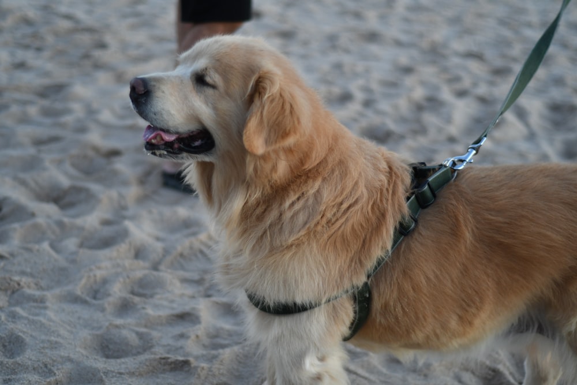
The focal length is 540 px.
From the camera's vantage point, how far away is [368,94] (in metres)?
5.75

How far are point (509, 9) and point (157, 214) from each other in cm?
675

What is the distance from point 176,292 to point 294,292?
1.42 m

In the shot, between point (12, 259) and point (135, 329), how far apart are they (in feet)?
3.36

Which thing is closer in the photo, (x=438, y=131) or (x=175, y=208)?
(x=175, y=208)

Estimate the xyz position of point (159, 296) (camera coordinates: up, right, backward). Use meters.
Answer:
(-0.64, -0.80, -3.33)

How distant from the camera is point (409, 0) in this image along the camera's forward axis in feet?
27.6

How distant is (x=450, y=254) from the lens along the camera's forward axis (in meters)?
2.21

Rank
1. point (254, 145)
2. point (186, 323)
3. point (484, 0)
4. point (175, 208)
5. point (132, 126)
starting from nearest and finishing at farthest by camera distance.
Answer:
1. point (254, 145)
2. point (186, 323)
3. point (175, 208)
4. point (132, 126)
5. point (484, 0)

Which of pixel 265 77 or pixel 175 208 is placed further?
pixel 175 208

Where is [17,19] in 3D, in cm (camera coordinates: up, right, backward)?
(217, -340, -678)

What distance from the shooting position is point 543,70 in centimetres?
641

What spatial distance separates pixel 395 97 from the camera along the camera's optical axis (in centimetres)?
570

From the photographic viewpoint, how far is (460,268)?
221 centimetres

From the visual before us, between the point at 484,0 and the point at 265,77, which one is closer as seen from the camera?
the point at 265,77

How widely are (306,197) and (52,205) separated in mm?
2508

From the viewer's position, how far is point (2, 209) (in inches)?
151

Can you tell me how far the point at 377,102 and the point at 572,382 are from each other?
363cm

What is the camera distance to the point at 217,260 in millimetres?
2564

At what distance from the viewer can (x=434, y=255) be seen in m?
2.23

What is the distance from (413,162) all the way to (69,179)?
289 centimetres

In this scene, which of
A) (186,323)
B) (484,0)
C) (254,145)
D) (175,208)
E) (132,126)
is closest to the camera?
(254,145)

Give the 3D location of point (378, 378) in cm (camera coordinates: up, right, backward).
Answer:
(-101, 49, -291)
